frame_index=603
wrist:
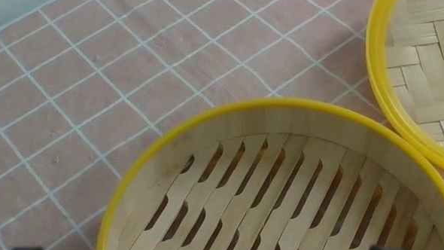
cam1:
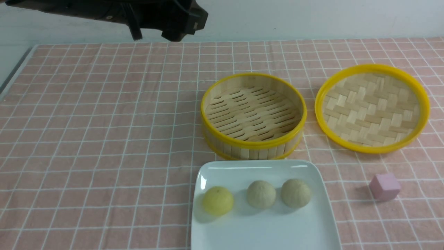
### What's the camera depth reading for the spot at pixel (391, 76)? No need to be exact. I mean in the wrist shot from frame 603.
The camera is 536 mm from the spot at pixel (391, 76).

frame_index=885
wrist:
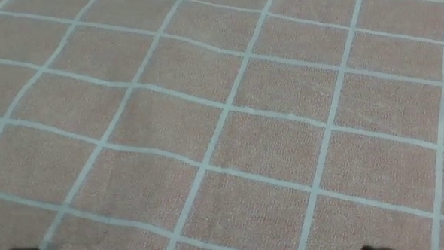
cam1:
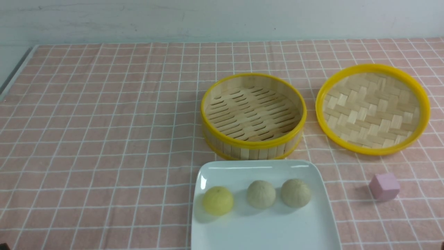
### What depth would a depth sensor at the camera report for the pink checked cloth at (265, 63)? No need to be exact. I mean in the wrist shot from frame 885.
340 mm, roughly.

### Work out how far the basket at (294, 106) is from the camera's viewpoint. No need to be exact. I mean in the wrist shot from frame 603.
Depth: 491 mm.

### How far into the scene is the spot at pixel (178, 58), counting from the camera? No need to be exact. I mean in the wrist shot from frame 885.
341 mm.

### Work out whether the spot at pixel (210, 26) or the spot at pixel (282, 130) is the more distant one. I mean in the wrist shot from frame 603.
It's the spot at pixel (210, 26).

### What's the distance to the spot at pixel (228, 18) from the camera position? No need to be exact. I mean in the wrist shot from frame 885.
The depth is 369 mm.

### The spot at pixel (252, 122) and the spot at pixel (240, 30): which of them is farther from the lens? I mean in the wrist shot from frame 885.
The spot at pixel (240, 30) is farther.

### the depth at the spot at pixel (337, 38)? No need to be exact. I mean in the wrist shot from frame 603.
It's roughly 602 mm from the lens.

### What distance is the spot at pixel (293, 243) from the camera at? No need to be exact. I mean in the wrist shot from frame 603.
Estimated at 455 mm.

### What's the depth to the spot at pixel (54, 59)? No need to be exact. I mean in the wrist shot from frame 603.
603 mm.

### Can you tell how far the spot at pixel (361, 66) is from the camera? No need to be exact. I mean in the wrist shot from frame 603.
It's roughly 581 mm from the lens.

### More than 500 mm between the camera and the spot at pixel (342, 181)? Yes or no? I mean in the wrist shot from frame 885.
No.

